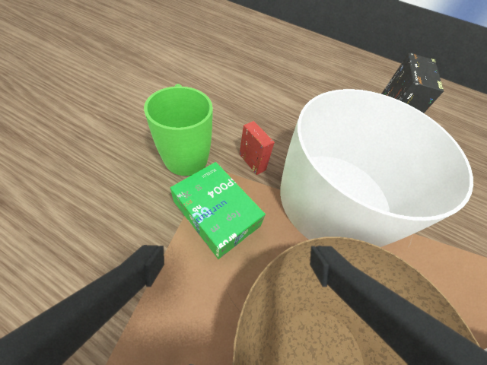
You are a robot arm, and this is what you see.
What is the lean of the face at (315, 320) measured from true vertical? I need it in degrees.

90°

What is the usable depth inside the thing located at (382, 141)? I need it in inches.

4.1 in

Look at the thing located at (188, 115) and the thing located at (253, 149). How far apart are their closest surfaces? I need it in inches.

1.6 in

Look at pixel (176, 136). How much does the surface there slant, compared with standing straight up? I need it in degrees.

1°

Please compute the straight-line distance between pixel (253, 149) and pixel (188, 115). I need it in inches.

3.7 in

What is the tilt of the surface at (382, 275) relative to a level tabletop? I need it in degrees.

65°

